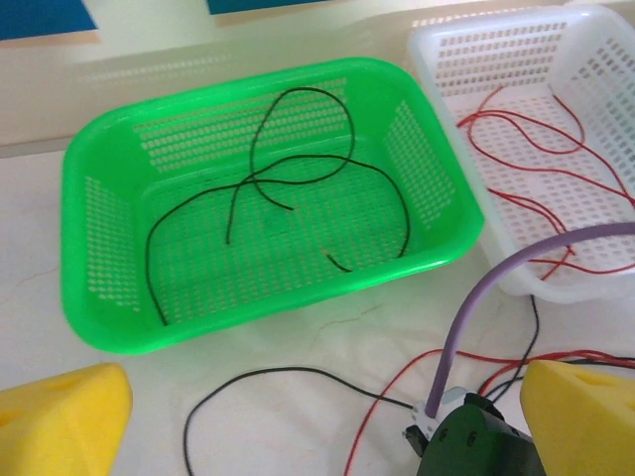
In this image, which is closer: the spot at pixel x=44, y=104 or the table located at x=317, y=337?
The table located at x=317, y=337.
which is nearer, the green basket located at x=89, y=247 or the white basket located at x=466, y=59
The green basket.
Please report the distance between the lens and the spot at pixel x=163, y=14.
16.8 in.
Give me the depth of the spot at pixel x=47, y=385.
3.1 in.
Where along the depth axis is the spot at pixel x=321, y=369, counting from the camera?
14.9 in.
